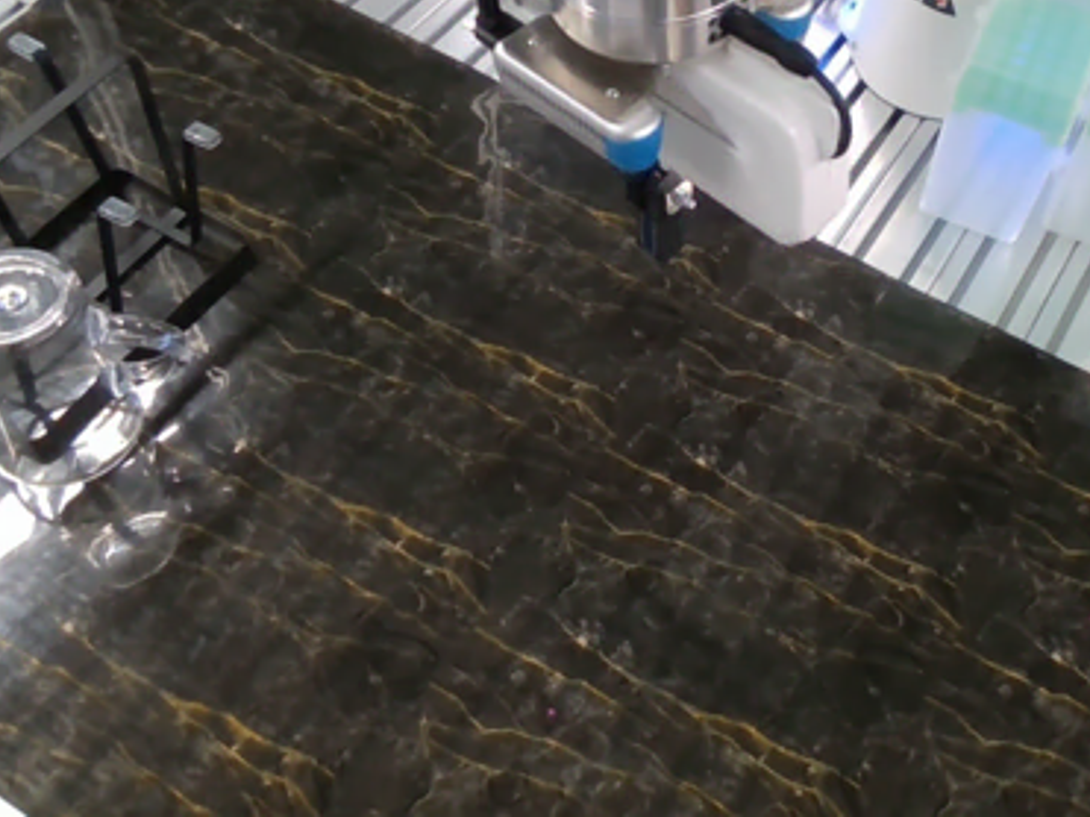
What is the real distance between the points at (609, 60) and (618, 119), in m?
0.05
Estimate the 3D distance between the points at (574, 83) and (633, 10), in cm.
10.9
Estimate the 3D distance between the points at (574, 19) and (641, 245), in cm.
17.7
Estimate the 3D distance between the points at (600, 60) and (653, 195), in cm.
10.1
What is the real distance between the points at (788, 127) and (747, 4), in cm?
5.5
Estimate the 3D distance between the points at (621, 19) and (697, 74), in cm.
4.3
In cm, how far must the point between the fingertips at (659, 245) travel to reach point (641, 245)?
1.1
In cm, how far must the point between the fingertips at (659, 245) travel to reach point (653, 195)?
5.2
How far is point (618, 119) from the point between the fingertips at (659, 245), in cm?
10.3
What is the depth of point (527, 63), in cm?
62.5
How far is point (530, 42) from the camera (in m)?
0.61
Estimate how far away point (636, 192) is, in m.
0.65
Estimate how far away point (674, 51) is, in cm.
52.1
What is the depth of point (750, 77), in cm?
53.2
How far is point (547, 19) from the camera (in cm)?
59.3
